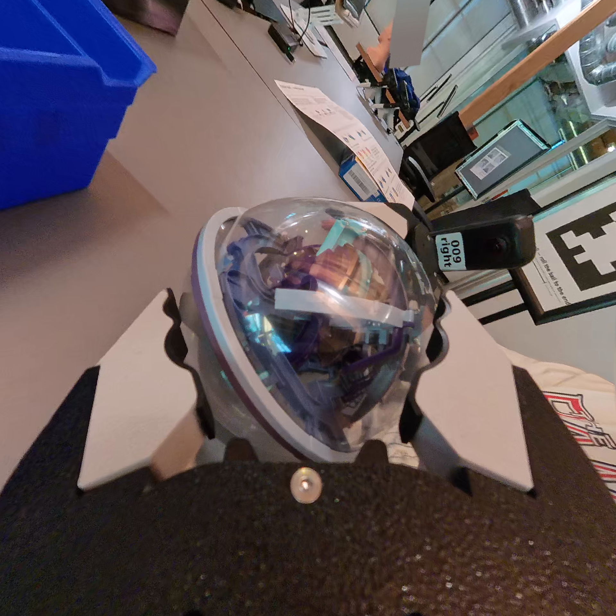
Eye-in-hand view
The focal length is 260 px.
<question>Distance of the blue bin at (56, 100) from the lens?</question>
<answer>0.113 m</answer>
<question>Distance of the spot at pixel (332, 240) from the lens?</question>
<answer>0.134 m</answer>
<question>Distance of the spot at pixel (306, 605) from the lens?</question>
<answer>0.037 m</answer>
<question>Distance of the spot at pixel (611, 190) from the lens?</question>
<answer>0.518 m</answer>
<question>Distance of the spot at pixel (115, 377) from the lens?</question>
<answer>0.077 m</answer>
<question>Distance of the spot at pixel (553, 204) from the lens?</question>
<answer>0.583 m</answer>
